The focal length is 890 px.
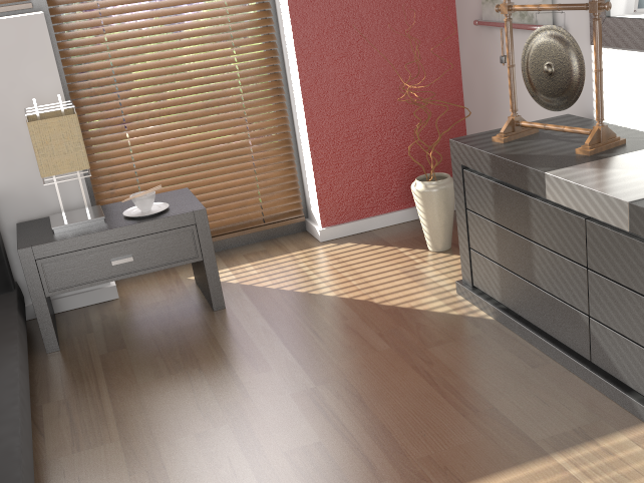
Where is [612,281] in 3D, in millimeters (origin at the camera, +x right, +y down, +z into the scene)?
(797, 108, 2402)

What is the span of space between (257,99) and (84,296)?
1.21 m

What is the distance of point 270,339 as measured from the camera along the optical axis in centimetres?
325

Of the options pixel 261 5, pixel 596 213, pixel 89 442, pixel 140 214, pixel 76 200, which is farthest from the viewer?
pixel 261 5

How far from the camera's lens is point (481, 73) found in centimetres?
406

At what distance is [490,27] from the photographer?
3.89 meters

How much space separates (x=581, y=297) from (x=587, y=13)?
1.18 metres

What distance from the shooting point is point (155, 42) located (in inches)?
155

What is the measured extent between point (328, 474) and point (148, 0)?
238 cm

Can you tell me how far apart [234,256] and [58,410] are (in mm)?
1432

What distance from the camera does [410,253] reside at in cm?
392

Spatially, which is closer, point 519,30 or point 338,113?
point 519,30

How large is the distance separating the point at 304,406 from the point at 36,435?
0.85 metres

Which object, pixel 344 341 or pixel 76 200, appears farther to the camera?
pixel 76 200

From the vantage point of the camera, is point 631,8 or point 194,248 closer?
point 631,8

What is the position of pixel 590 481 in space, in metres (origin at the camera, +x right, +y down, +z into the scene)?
(0.66, 0.60, 2.15)

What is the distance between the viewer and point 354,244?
4.14 meters

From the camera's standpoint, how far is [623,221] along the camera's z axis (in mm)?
2286

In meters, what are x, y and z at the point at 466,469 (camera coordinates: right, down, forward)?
(0.38, 0.60, 2.28)

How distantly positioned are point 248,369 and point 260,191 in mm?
1419

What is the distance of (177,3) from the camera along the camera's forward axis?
12.9ft

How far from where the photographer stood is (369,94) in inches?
163

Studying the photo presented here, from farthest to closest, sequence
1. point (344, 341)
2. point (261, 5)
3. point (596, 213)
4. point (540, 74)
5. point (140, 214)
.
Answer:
point (261, 5) > point (140, 214) > point (344, 341) > point (540, 74) > point (596, 213)
